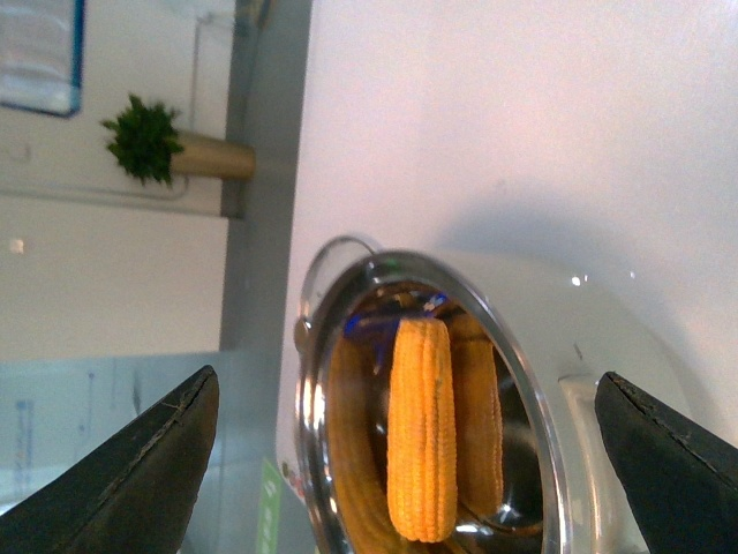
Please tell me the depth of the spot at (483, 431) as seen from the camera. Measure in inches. Maybe 12.9 inches.
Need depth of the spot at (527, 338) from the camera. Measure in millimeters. Maybe 208 millimeters.
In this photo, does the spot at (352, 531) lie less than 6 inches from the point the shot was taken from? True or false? false
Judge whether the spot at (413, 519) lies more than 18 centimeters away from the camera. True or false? true
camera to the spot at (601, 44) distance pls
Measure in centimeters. Maybe 33.6 centimeters.
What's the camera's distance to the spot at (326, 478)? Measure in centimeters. It's about 37.4 centimeters away.
